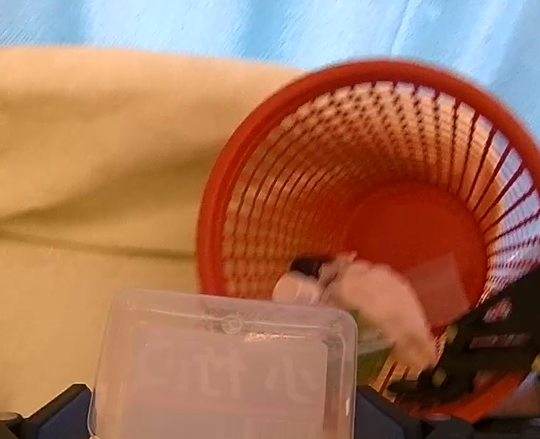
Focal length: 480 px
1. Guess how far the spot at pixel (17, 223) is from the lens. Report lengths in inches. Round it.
I'd estimate 14 in.
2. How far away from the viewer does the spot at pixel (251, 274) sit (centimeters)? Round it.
Around 33 cm.
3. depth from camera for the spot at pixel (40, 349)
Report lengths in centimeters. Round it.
Looks like 32 cm.
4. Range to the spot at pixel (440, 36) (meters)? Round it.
0.40 m from the camera.
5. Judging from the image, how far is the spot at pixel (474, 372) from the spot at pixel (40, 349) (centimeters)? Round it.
The distance is about 30 cm.
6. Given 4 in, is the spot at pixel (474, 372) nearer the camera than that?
No.
